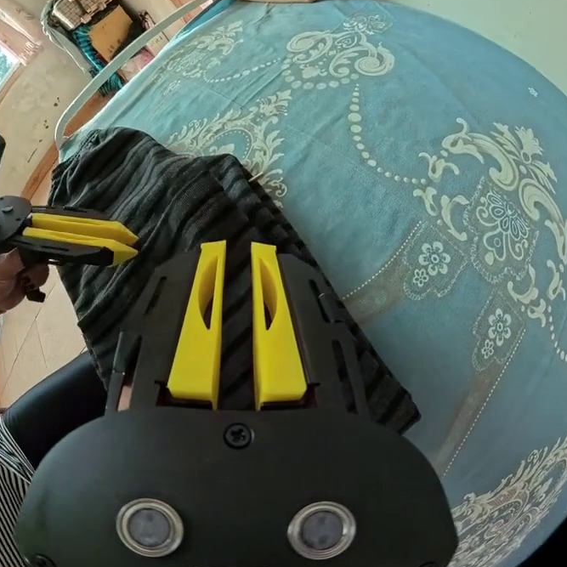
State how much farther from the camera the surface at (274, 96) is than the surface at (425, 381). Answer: It's 11.4 cm farther away.
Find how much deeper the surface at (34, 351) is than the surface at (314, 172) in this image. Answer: It's 90.6 cm deeper.
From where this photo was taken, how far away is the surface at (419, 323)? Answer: Its depth is about 24.6 cm.
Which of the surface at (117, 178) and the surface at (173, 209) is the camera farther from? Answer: The surface at (117, 178), I'd say.
